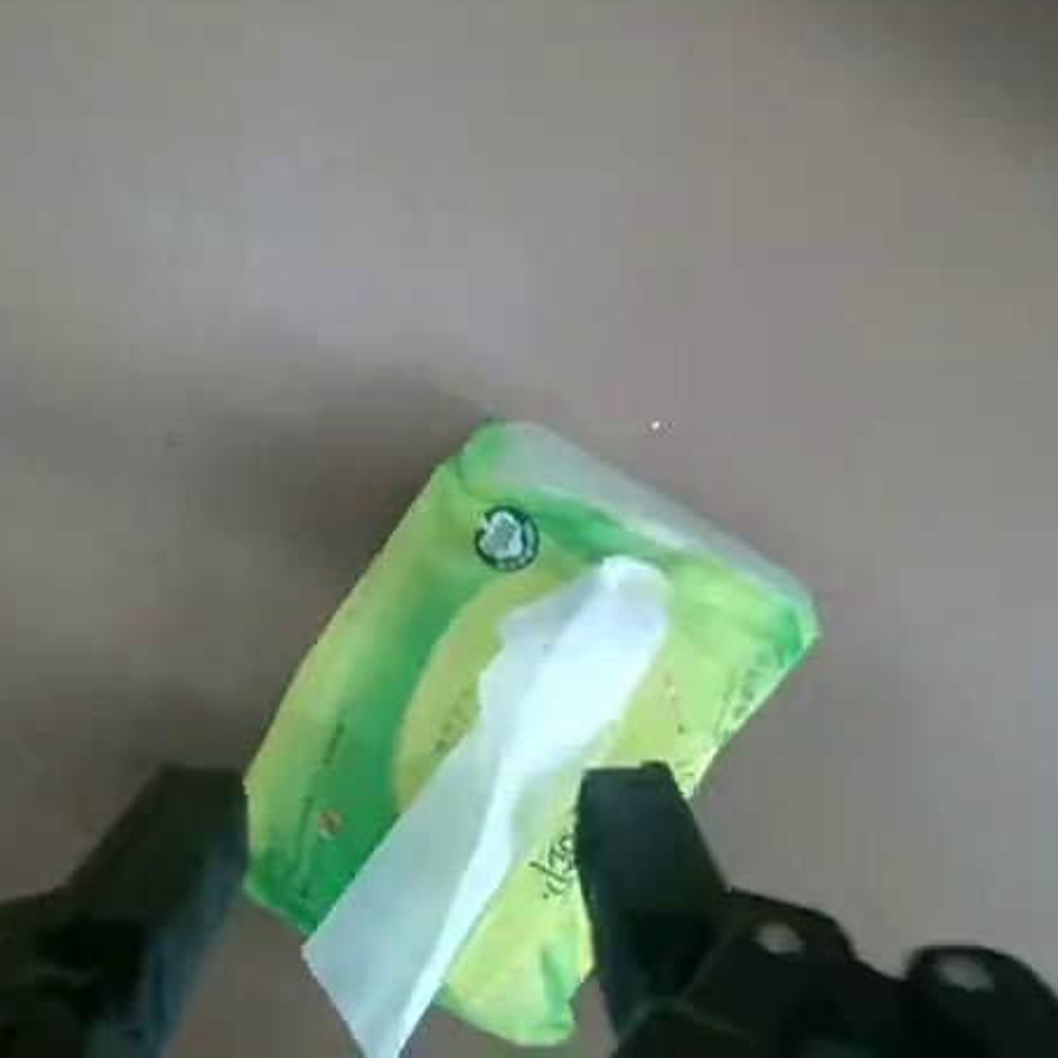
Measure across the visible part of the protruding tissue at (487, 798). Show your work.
Real size ~ 2.9 cm
Edges: (437, 767), (549, 836)
Size in the image = sqrt((549 - 437)**2 + (836 - 767)**2) = 132 px
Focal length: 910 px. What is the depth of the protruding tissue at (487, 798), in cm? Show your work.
Depth = focal length * real size / size in the image = 910 * 2.9 / 132 = 20.0 cm
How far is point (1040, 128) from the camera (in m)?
0.260
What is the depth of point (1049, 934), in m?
0.294
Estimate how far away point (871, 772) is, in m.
0.282
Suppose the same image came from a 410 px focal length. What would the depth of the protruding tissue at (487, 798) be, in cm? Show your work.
Depth = focal length * real size / size in the image = 410 * 2.9 / 132 = 9.0 cm
